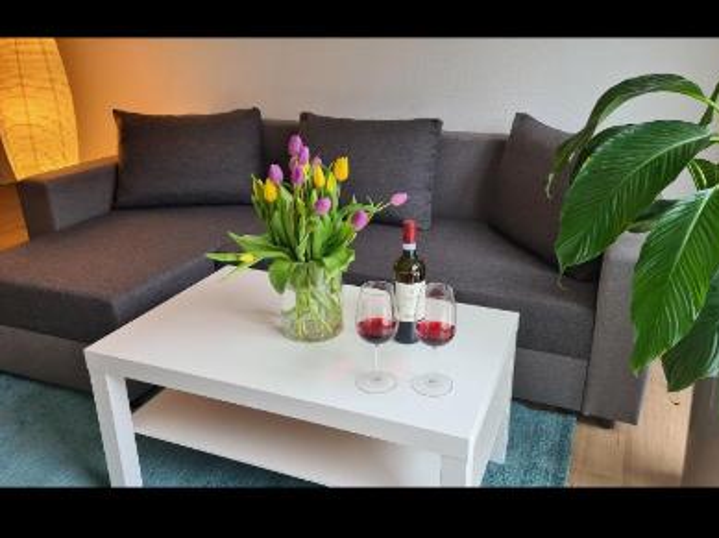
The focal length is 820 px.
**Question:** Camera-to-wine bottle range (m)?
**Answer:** The wine bottle sits 1.82 m from the camera.

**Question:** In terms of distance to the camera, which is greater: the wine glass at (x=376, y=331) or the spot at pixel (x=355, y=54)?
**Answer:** Between the wine glass at (x=376, y=331) and the spot at pixel (x=355, y=54), the one lying at greater depth is the spot at pixel (x=355, y=54).

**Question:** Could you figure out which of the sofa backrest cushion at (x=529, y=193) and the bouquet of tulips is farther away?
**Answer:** Between the sofa backrest cushion at (x=529, y=193) and the bouquet of tulips, the one lying at greater depth is the sofa backrest cushion.

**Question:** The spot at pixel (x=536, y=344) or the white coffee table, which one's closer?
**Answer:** Of the white coffee table and the spot at pixel (x=536, y=344), the shallower in depth is the white coffee table.

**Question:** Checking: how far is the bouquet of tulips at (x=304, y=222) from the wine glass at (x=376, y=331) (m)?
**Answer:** The straight-line distance between the bouquet of tulips at (x=304, y=222) and the wine glass at (x=376, y=331) is 0.29 m.

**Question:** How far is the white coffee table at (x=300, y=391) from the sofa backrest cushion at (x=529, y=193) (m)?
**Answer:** The real-world distance between the white coffee table at (x=300, y=391) and the sofa backrest cushion at (x=529, y=193) is approximately 1.13 m.

